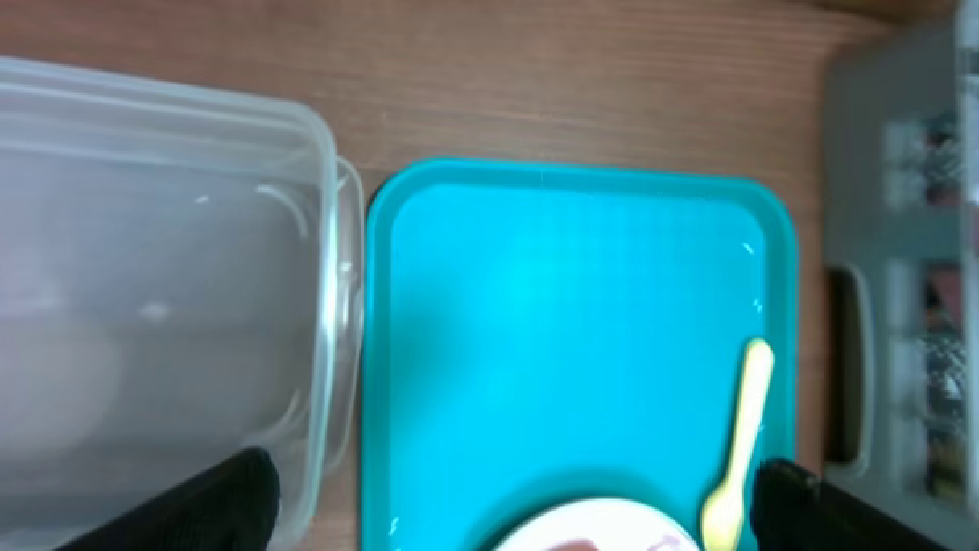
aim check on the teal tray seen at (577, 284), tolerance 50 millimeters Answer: no
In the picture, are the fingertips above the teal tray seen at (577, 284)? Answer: no
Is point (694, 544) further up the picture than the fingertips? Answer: no
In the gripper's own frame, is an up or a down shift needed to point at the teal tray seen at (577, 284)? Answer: down
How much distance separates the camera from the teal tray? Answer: 352 millimeters
